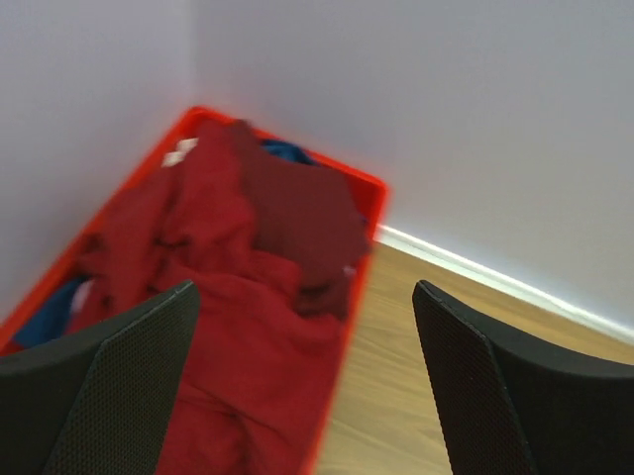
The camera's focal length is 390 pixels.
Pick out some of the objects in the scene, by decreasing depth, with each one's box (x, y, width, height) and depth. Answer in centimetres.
- red plastic bin: [0, 107, 387, 368], 52.5 cm
- blue cloth: [262, 140, 56, 25], 48.6 cm
- dark maroon cloth: [230, 122, 139, 197], 39.4 cm
- blue cloth: [13, 278, 72, 70], 33.9 cm
- red cloth: [71, 123, 272, 352], 28.4 cm

